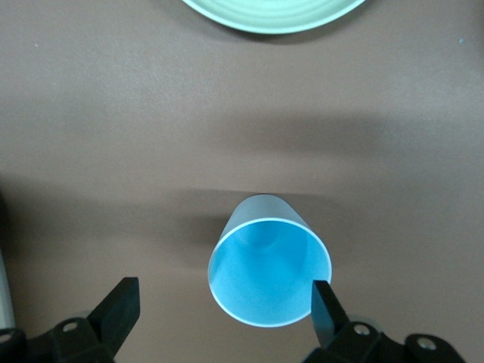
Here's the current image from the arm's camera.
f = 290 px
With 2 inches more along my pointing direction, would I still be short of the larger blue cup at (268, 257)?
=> yes
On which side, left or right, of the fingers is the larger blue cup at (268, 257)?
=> Right, no doubt.
